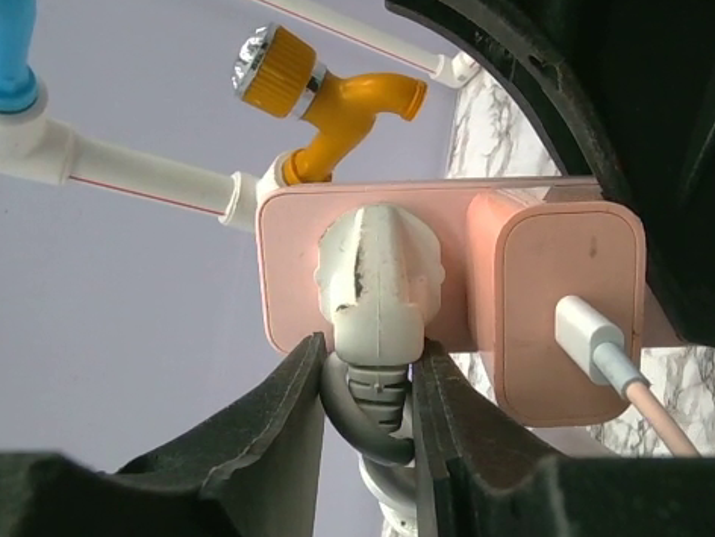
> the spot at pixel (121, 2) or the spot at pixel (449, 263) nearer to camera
From the camera's viewpoint, the closer of the spot at pixel (121, 2) and the spot at pixel (449, 263) is the spot at pixel (449, 263).
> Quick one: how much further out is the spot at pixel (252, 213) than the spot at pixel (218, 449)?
Taking the spot at pixel (218, 449) as the reference, the spot at pixel (252, 213) is farther away by 27.7 cm.
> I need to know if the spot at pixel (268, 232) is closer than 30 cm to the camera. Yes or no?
yes
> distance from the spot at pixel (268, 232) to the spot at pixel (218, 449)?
Going straight from the spot at pixel (268, 232) to the spot at pixel (218, 449) covers 7.5 cm.
